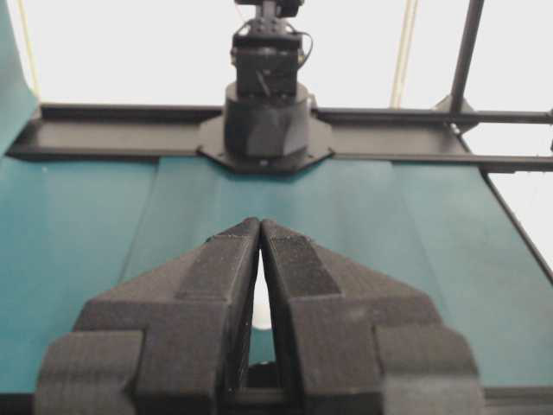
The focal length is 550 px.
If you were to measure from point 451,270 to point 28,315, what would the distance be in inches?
16.32

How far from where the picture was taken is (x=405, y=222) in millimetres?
635

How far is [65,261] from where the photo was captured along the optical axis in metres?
0.57

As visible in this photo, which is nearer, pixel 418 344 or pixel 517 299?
pixel 418 344

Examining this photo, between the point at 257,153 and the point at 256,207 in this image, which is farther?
the point at 257,153

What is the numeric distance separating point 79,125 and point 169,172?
0.23m

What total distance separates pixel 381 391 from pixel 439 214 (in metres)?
0.61

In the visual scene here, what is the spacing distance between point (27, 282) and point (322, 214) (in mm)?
327

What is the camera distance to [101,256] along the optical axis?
1.890ft

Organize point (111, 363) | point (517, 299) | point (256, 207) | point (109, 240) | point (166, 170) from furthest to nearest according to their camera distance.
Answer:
point (166, 170) → point (256, 207) → point (109, 240) → point (517, 299) → point (111, 363)

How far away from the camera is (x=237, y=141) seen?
74.8cm

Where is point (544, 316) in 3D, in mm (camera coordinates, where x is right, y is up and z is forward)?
(259, -105, 508)

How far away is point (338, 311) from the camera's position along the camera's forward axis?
9.2cm

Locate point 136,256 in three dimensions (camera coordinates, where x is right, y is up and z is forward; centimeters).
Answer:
(-13.5, -5.4, 57.0)

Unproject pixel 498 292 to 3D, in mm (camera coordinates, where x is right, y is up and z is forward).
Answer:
(228, -87, 537)

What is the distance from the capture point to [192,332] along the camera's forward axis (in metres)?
0.09

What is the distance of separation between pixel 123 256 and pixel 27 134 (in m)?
0.36

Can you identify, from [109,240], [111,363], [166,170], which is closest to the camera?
[111,363]

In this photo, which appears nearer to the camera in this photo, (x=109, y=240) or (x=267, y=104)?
(x=109, y=240)

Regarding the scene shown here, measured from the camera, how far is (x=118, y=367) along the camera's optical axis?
3.15 inches

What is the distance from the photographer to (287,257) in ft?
0.40

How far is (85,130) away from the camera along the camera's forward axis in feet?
2.77
